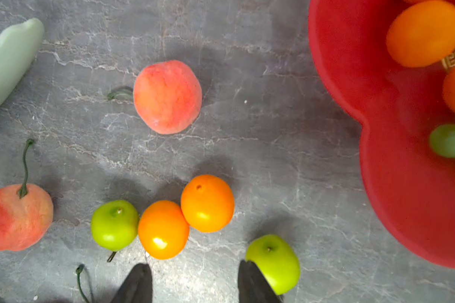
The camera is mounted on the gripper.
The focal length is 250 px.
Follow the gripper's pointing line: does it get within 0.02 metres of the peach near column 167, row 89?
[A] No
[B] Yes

A

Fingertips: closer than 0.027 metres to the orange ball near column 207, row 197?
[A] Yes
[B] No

B

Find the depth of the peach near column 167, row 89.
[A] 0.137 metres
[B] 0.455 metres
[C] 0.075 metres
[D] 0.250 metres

A

